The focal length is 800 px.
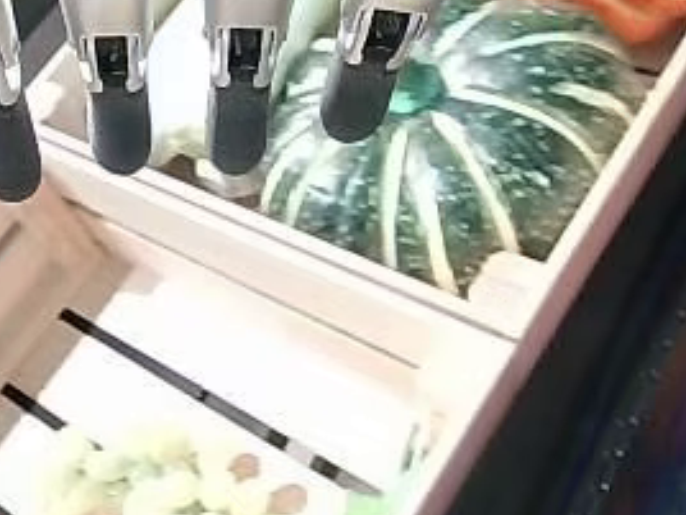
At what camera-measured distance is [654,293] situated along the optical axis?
0.470 metres

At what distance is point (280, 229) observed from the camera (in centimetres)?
46.9

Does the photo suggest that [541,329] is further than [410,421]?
No

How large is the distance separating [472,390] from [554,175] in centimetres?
14.1

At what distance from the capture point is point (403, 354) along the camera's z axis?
0.474 m

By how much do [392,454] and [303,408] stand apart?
2.71 inches

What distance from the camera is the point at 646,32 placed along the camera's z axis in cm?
55.3

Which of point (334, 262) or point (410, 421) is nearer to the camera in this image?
point (334, 262)

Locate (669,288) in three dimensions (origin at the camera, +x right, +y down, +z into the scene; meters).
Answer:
(0.168, 0.019, 0.474)

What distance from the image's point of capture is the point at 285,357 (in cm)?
58.2

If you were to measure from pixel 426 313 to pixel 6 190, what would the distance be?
0.291m

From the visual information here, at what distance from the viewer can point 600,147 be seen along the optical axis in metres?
0.473

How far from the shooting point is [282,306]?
1.723 ft

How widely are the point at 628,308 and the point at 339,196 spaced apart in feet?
0.539

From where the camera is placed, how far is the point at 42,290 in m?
0.609

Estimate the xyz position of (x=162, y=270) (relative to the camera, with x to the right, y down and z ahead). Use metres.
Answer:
(-0.135, 0.008, 0.605)

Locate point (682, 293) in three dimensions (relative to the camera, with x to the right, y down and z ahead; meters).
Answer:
(0.175, 0.022, 0.474)

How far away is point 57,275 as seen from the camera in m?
0.617

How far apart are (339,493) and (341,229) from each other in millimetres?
175

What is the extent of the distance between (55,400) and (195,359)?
0.115 meters
